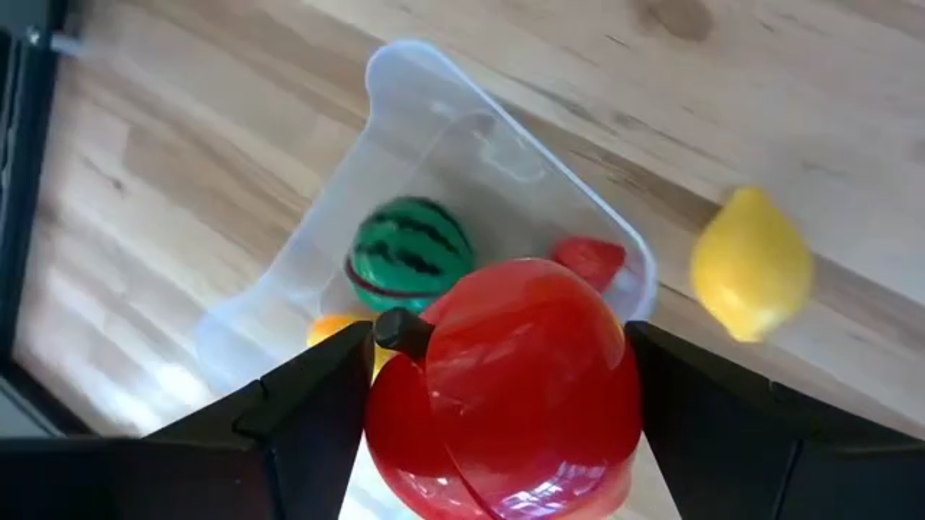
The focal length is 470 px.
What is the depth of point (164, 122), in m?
0.339
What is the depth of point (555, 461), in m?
0.082
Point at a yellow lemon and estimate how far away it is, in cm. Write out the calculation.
Pixel: (753, 257)
Opposite edges: (711, 221), (790, 315)
Span in pixels = √((790 − 711)² + (315 − 221)²) = 123 px
Real span ≈ 4.7 cm
Depth = focal length × real span / span in pixels = 470 × 4.7 / 123 = 18.0 cm
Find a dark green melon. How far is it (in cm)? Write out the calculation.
Pixel: (412, 254)
Opposite edges: (357, 292), (454, 217)
Span in pixels = √((454 − 357)² + (292 − 217)²) = 123 px
Real span ≈ 5.9 cm
Depth = focal length × real span / span in pixels = 470 × 5.9 / 123 = 22.5 cm
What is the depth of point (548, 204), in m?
0.245
